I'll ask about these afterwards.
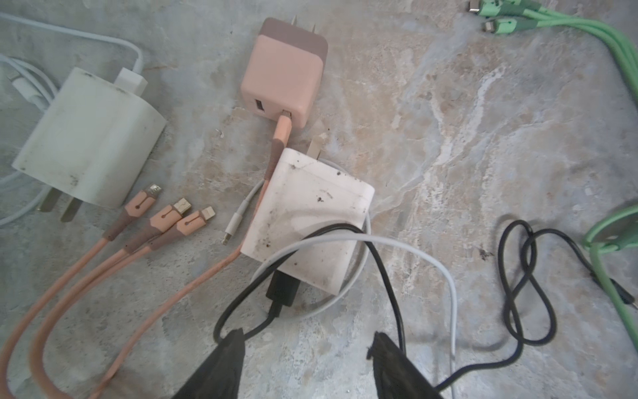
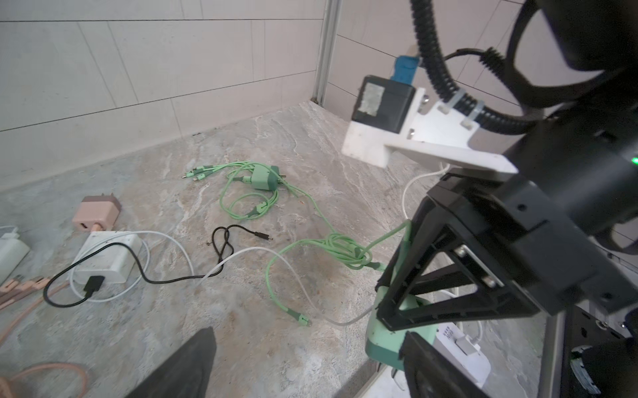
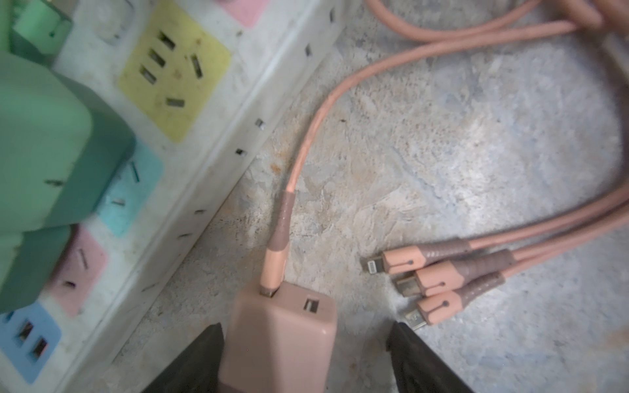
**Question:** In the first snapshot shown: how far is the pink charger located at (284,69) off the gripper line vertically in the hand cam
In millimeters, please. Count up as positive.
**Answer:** +99

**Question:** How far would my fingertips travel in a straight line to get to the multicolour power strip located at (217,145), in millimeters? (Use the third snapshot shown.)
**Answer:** 79

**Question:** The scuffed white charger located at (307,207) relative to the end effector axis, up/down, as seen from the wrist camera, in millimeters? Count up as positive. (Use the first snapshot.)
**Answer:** +39

